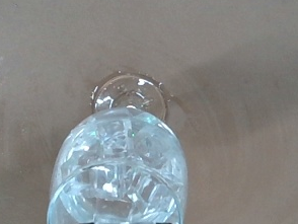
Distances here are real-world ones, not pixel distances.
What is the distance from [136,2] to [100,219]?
0.223 meters

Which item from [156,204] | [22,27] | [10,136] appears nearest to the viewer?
[156,204]

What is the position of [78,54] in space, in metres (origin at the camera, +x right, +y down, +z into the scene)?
(-0.064, -0.053, 0.358)

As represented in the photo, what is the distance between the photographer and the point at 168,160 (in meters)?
0.182

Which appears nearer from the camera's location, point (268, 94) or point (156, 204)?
point (156, 204)

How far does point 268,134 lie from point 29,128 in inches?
9.11

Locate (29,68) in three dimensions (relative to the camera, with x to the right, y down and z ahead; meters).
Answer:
(-0.110, -0.040, 0.361)

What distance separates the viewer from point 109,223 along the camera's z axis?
16.8 centimetres

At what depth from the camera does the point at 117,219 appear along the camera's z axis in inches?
6.99

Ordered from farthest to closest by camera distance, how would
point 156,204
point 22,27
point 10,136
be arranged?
point 10,136, point 22,27, point 156,204

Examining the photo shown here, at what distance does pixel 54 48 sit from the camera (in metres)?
0.357

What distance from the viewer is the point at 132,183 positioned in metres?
0.178

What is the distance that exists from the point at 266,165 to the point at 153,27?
17.5cm

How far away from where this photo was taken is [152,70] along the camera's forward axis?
14.26 inches

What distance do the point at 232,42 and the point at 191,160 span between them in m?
0.121

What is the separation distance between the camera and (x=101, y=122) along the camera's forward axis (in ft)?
0.606

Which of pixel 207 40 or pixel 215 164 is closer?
pixel 207 40

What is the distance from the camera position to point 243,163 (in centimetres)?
38.7

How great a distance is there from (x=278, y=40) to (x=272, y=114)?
0.230 feet

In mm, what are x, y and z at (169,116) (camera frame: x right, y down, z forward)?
(20, 5, 373)

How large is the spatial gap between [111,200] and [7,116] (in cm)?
23.1

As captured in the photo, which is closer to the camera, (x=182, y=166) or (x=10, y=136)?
(x=182, y=166)

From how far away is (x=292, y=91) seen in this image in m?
0.368
